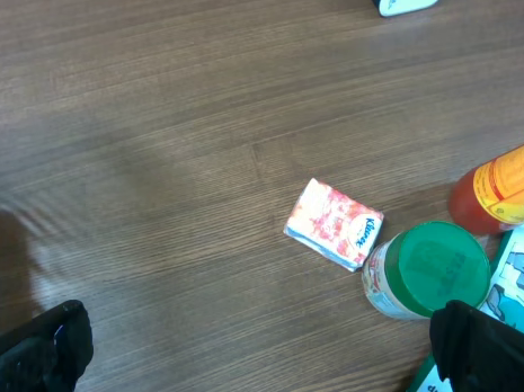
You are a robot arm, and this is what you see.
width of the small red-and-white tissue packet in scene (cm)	7
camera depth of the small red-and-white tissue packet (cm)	32
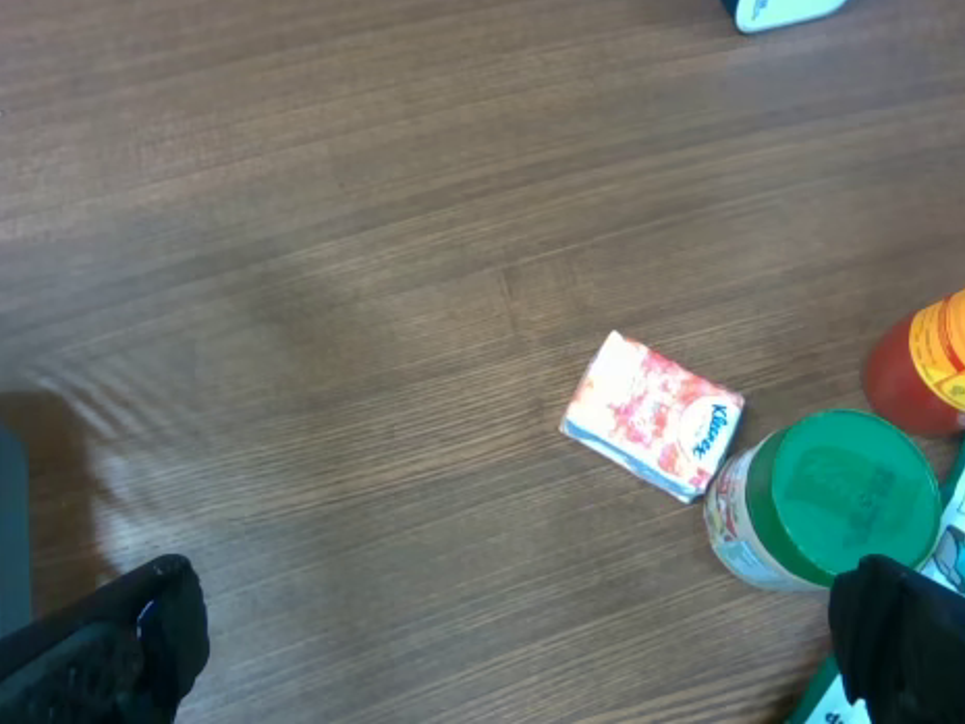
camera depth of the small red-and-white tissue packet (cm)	32
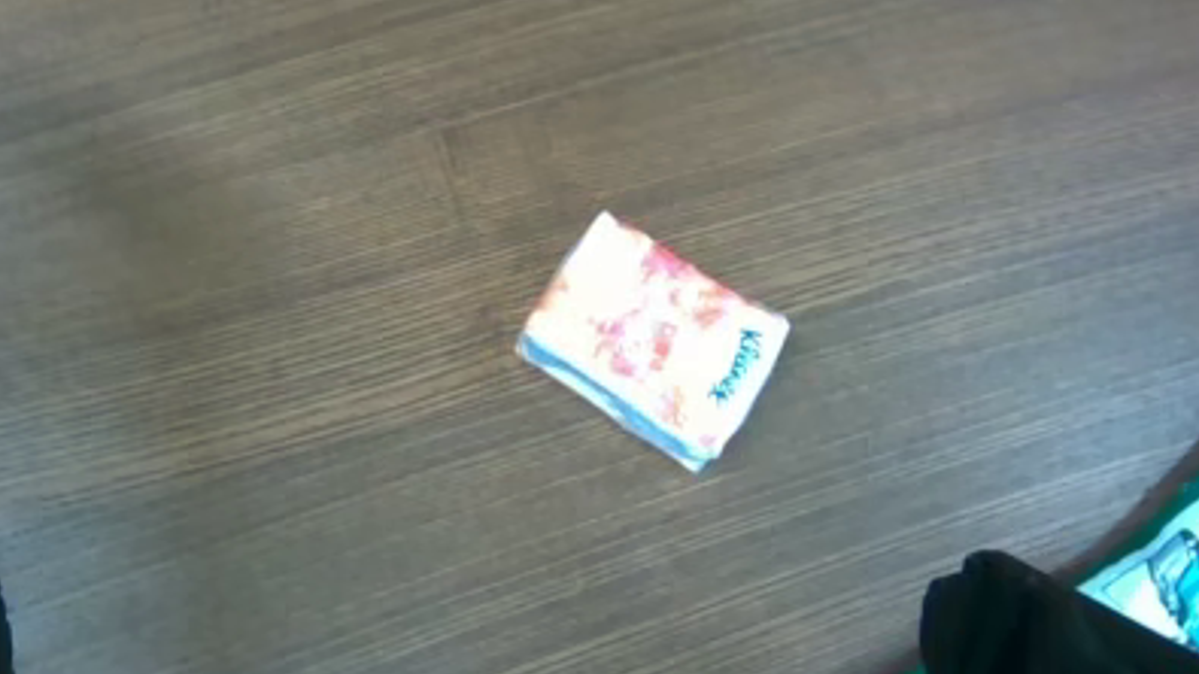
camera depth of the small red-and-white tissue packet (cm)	32
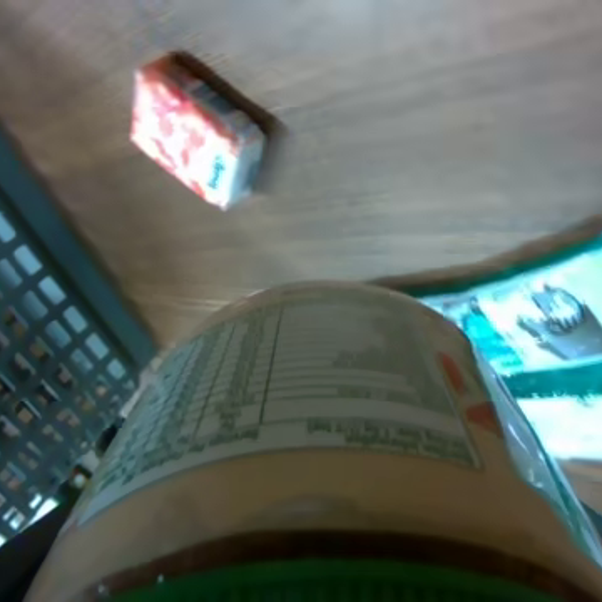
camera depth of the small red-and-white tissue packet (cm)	29
